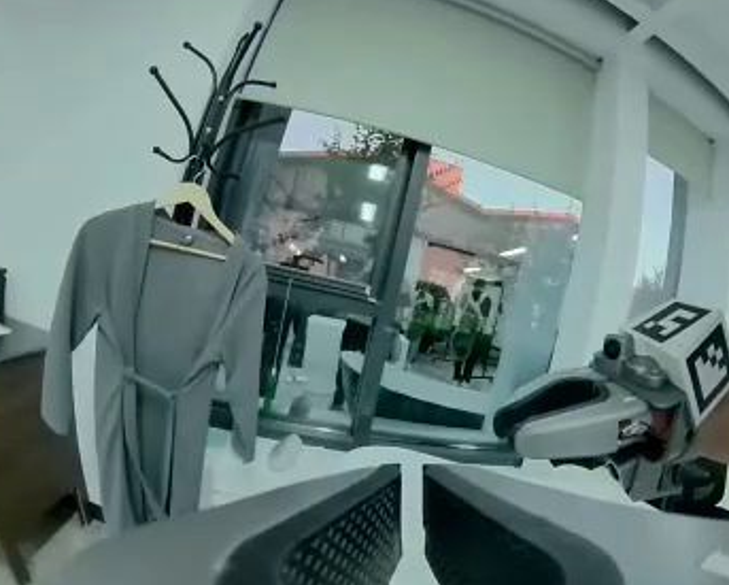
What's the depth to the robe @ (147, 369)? About 0.71 m
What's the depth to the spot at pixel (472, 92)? About 1.21 m
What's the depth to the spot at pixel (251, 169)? About 1.31 m
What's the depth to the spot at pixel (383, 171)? About 1.32 m
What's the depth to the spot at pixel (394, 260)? About 1.26 m
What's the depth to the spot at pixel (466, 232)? About 1.37 m
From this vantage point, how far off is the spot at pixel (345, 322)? About 1.31 m
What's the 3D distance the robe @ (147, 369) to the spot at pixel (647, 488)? About 0.92 m
